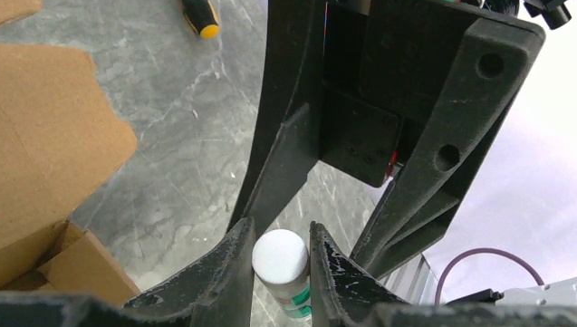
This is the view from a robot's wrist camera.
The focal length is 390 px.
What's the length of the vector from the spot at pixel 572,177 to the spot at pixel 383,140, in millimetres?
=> 480 mm
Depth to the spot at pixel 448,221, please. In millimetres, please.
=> 179 mm
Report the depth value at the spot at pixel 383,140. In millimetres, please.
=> 181 mm
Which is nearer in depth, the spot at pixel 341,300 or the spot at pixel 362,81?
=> the spot at pixel 341,300
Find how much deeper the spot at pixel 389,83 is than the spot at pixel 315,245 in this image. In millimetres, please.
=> 46 mm
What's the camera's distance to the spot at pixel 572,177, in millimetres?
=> 516 mm
